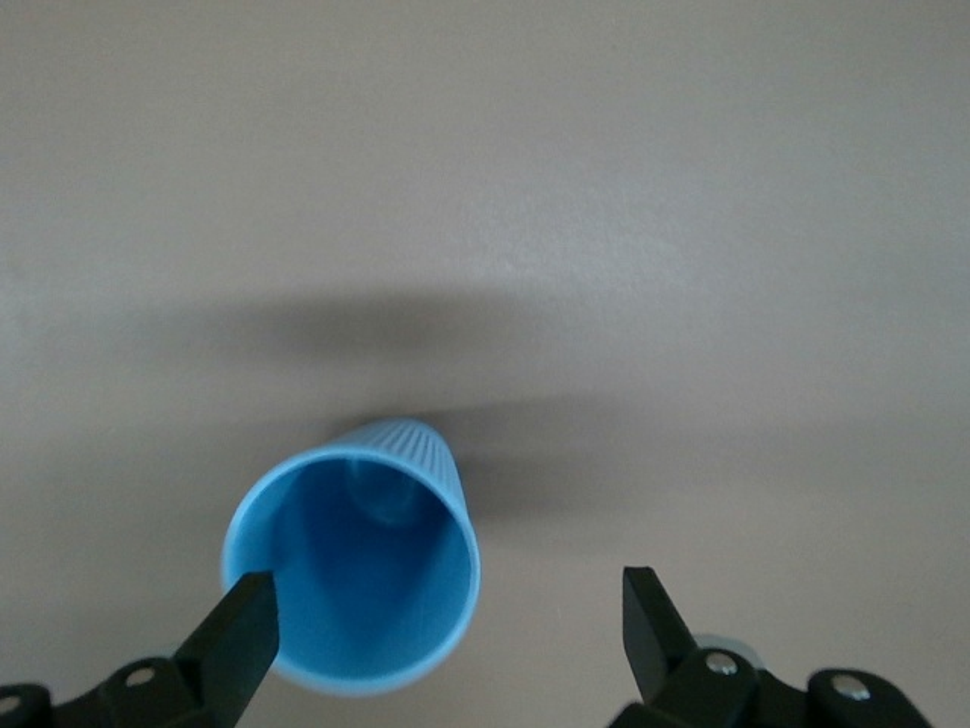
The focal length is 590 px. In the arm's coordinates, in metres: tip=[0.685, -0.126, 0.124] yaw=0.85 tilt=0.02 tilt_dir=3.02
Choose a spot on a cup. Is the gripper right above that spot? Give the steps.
Cup: pixel (350, 577)
Going straight down, the gripper lands at: (467, 457)
Gap right in the picture ~ -0.046 m
Gap up in the picture ~ -0.034 m
Picture right, in the arm's axes = (cos(yaw), sin(yaw)) = (cos(0.85), sin(0.85)) = (0.660, 0.751)
Picture up, in the arm's axes = (-sin(yaw), cos(yaw)) = (-0.751, 0.660)
Move = gap right * picture right + gap up * picture up = -0.046 * (0.660, 0.751) + (-0.034) * (-0.751, 0.660) = (-0.005, -0.057) m
New position = tip + move = (0.685, -0.126) + (-0.005, -0.057) = (0.680, -0.183) m
Distance to move = sqrt((-0.005)**2 + (-0.057)**2) = 0.057 m
Lined up (within 0.02 m)? 0.057 >= 0.02, so no
